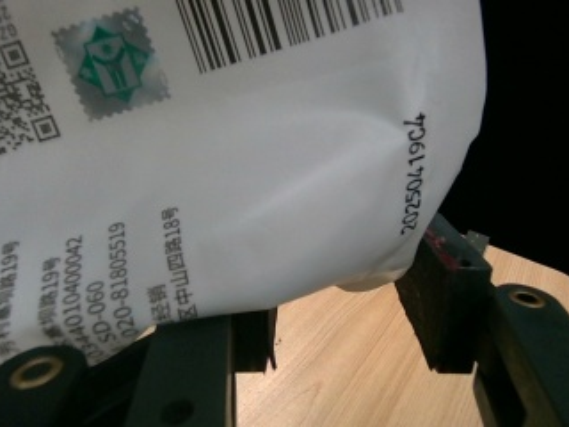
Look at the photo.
Q: Estimate the true distance between the point at (477, 246) and the point at (221, 328).
[A] 351 mm
[B] 541 mm
[C] 228 mm
[D] 148 mm
A: [A] 351 mm
Q: Say how far the point at (566, 367) is from the point at (260, 328).
[A] 48 mm
[B] 68 mm
A: [A] 48 mm
Q: What's the z-distance of the point at (260, 328) from the camera?
[A] 72 mm
[B] 115 mm
[C] 186 mm
A: [A] 72 mm
Q: what depth is the point at (216, 342) at
[A] 60 mm
[B] 33 mm
A: [A] 60 mm
Q: What distance separates the point at (294, 310) from the point at (331, 299)?
[A] 31 mm
[B] 49 mm
A: [A] 31 mm
Q: What's the z-distance of the point at (331, 299) from the camera?
[A] 152 mm
[B] 534 mm
[C] 81 mm
[D] 285 mm
A: [D] 285 mm
Q: Which is the more faraway one, the point at (477, 246) or the point at (221, 328)?
[A] the point at (221, 328)
[B] the point at (477, 246)
A: [B] the point at (477, 246)
